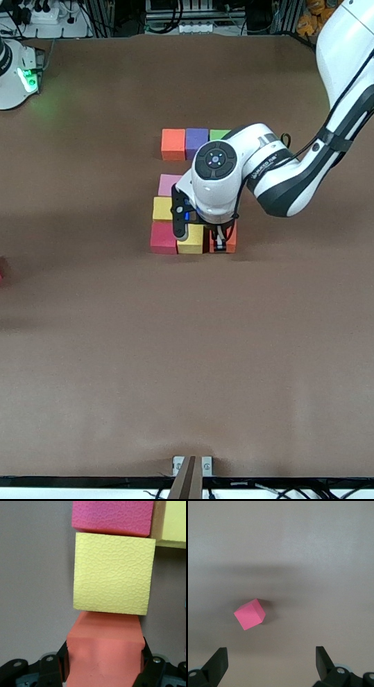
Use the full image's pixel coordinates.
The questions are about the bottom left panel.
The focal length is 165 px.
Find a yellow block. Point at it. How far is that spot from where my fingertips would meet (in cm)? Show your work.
Where the fingertips would meet: pixel (107, 649), depth ≈ 16.4 cm
Yellow block: pixel (113, 579), depth ≈ 12.6 cm
Forward = object depth − fingertip depth = 12.6 − 16.4 = -3.8 cm
Right of the fingertips ≈ 0.8 cm
Down from the fingertips ≈ -6.8 cm
Total distance = √(forward² + right² + down²) = √((-3.8)² + 0.8² + (-6.8)²) = 7.8 cm
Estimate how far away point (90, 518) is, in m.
0.121
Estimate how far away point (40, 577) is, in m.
0.189
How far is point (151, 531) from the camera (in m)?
0.149
